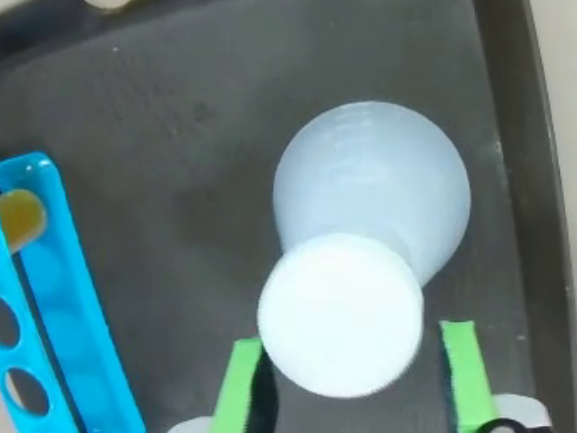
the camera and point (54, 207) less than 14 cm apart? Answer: No.
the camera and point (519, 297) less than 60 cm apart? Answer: Yes.
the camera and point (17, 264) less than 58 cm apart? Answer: Yes.
